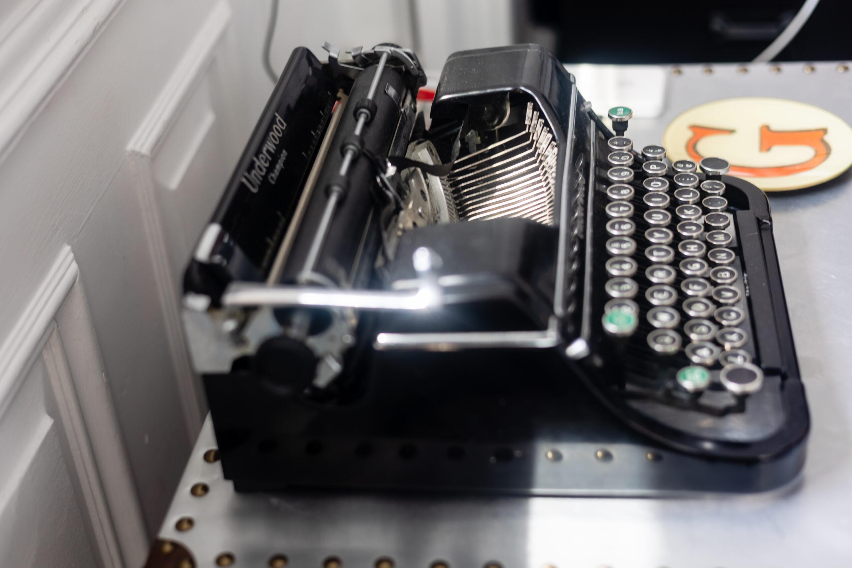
Can I get the width of the underwood typewriter at <486, 295>? [cm] 30.9 centimetres
For this image, determine the depth of the typewriter base. [cm] 65.1 centimetres
The length of the typewriter base is what? [cm] 29.3 centimetres
Could you figure out which of the typewriter keyboard and the underwood typewriter at <486, 295> is farther away? the typewriter keyboard
